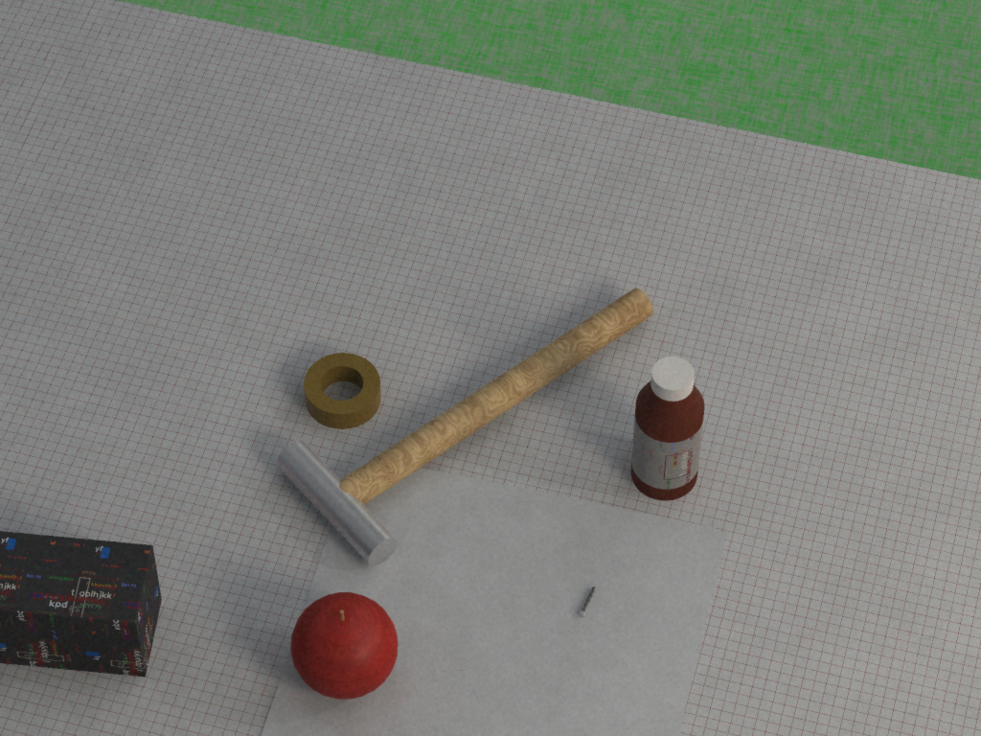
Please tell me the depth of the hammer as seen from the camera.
It's about 2.12 m away.
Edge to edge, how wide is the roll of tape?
It's about 0.06 m across.
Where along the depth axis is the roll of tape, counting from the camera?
The camera is 2.14 m from the roll of tape.
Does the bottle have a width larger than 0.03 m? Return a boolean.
True
